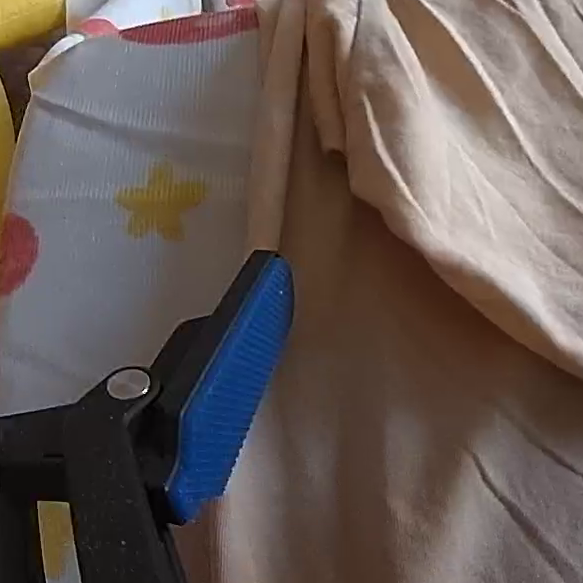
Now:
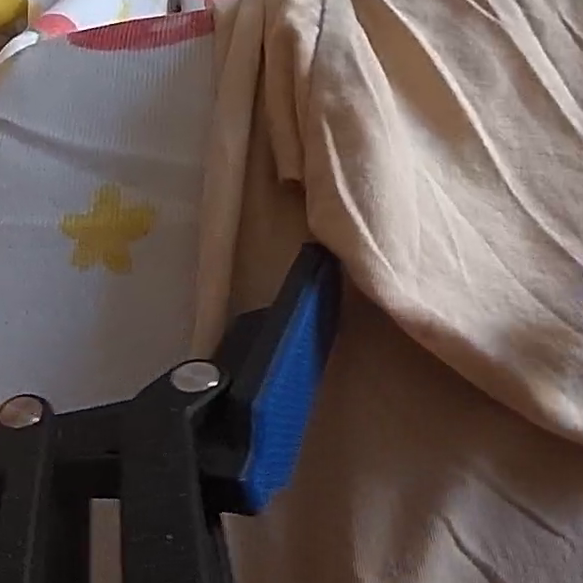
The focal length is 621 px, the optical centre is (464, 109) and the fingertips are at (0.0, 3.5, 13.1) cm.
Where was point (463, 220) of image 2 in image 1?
[490, 185]
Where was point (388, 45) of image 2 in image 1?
[420, 34]
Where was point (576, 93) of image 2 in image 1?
out of view
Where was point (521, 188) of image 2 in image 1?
[541, 160]
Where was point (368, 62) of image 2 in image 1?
[402, 46]
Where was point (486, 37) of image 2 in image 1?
[508, 27]
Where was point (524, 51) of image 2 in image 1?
[543, 39]
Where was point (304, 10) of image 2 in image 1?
[343, 3]
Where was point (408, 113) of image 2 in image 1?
[439, 92]
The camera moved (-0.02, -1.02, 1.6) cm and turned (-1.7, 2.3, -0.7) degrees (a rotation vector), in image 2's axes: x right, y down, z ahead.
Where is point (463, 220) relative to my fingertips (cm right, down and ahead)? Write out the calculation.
Match in image 1: (490, 185)
Lens distortion: small
With the camera's turn undone = (490, 185) rotated by (1.7, -2.3, 0.7) degrees = (464, 166)
Shift in y = 166 - 220 = -54 px
Pixels from centre = 166 - 109 = 57 px
Depth = (focal length * move down - pixels from centre * move ahead) / shift = (621 * (-1.02) - 57 * 1.6) / (-54) = (-633.42 - 91.2) / (-54) = -724.62 / (-54) = 13.4 cm
Right of the camera = (x - centre x) * depth / focal length = (463 - 464) * 13.4 / 621 = 0.0 cm
Down from the camera = (y - centre y) * depth / focal length = (220 - 109) * 13.4 / 621 = 2.4 cm
From the fingertips = (right, down, depth) - fingertips = (0.0, 2.4, 13.4) - (0.0, 3.5, 13.1) = (0.0, -1.1, 0.3) cm
Between the fingers? maybe
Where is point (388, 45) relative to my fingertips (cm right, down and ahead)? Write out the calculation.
Match in image 1: (420, 34)
Lens distortion: small
With the camera's turn undone = (420, 34) rotated by (1.7, -2.3, 0.7) degrees = (396, 14)
Shift in y = 14 - 45 = -31 px
Pixels from centre = 14 - 109 = -95 px
Depth = (focal length * move down - pixels from centre * move ahead) / shift = (621 * (-1.02) - (-95) * 1.6) / (-31) = (-633.42 - (-152)) / (-31) = -481.42 / (-31) = 15.5 cm
Right of the camera = (x - centre x) * depth / focal length = (388 - 464) * 15.5 / 621 = -1.9 cm
Down from the camera = (y - centre y) * depth / focal length = (45 - 109) * 15.5 / 621 = -1.6 cm
From the fingertips = (right, down, depth) - fingertips = (-1.9, -1.6, 15.5) - (0.0, 3.5, 13.1) = (-1.9, -5.1, 2.4) cm
Between the fingers? no
